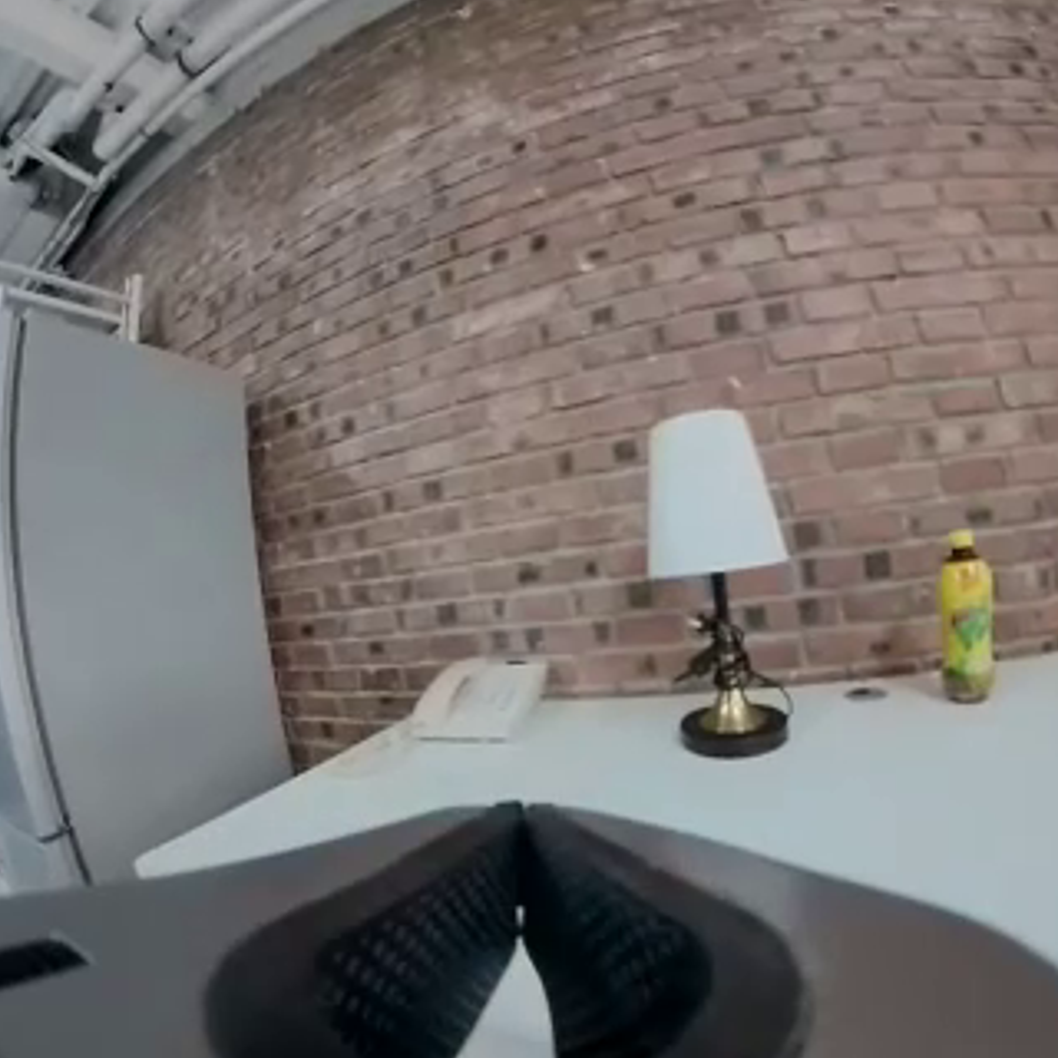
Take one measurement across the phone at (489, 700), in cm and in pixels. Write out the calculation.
Physical size ≈ 17.7 cm
Edge pixels: (418, 700), (533, 700)
Size in pixels = 533 - 418 = 115 px
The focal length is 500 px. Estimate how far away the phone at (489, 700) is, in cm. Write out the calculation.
Distance from the camera = focal length × physical size / size in pixels = 500 × 17.7 / 115 = 77.0 cm
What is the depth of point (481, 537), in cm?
88.6
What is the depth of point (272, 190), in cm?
105.6
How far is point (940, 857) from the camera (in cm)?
27.2
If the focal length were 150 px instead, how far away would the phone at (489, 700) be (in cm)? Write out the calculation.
Distance from the camera = focal length × physical size / size in pixels = 150 × 17.7 / 115 = 23.1 cm
